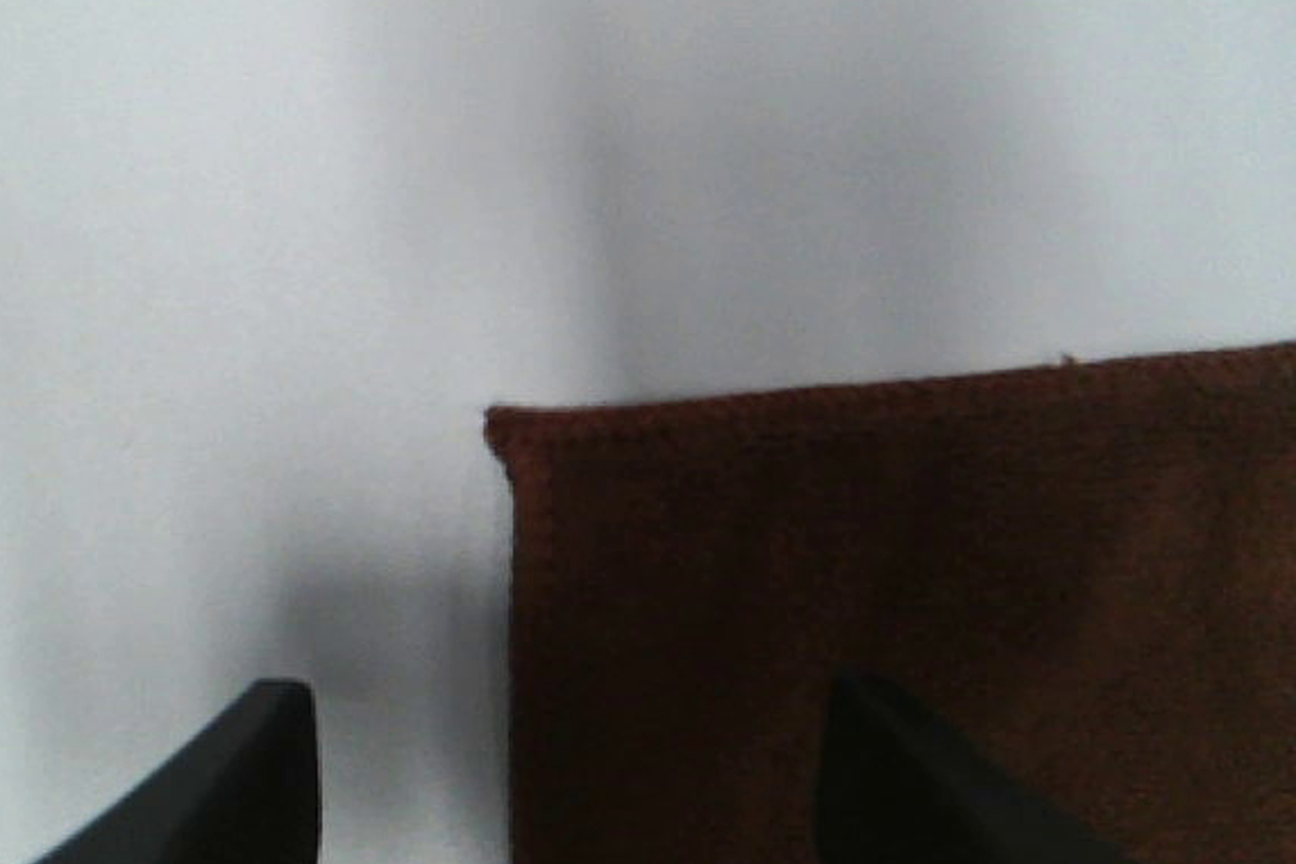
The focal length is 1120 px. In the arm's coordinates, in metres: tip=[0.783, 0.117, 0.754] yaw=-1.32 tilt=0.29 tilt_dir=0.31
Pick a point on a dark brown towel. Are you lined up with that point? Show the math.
Dark brown towel: at (1052, 547)
Spot straight below the gripper: (564, 701)
Gap right in the image ≈ 0.061 m
Gap up in the image ≈ 0.021 m
Image right, in the arm's axes = (cos(yaw), sin(yaw)) = (cos(-1.32), sin(-1.32)) = (0.248, -0.969)
Image up, in the arm's axes = (-sin(yaw), cos(yaw)) = (0.969, 0.248)
Move = gap right * image right + gap up * image up = 0.061 * (0.248, -0.969) + 0.021 * (0.969, 0.248) = (0.035, -0.054) m
New position = tip + move = (0.783, 0.117) + (0.035, -0.054) = (0.818, 0.063) m
Length of the move = sqrt(0.035^2 + (-0.054)^2) = 0.064 m
Lined up (within 0.02 m)? 0.064 >= 0.02, so no
